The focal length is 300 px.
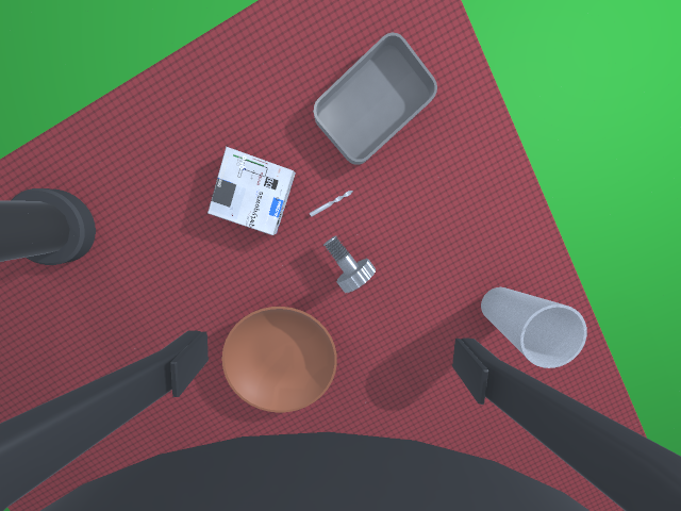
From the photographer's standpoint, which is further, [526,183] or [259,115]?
[526,183]

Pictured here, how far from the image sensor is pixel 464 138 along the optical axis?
1.212ft

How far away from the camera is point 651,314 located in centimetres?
123.0

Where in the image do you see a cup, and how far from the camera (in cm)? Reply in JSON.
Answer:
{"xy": [545, 331], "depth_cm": 35.2}

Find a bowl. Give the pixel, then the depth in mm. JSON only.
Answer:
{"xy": [279, 359], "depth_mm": 404}

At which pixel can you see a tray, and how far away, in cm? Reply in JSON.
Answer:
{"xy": [375, 98], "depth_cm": 35.5}

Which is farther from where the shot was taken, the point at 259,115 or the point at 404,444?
the point at 259,115

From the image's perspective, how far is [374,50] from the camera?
33.2cm

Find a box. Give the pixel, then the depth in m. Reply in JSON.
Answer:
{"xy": [251, 192], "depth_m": 0.344}

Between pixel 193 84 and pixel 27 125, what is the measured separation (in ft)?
3.775

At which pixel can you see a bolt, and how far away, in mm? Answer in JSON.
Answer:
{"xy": [349, 266], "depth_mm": 356}

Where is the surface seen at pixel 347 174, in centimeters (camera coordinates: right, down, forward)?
(0.9, -10.0, 37.1)

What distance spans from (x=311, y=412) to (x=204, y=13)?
1232mm

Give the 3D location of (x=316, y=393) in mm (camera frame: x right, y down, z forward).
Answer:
(-31, 179, 391)

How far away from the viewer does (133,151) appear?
1.172 feet

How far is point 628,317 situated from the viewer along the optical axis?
1.229m

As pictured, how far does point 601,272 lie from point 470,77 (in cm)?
124.3

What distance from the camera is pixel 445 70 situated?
1.166 ft

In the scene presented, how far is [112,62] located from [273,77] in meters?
1.041

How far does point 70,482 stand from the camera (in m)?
0.427

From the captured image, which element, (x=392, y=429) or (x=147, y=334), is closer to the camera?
(x=147, y=334)

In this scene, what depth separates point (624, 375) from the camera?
1272 mm
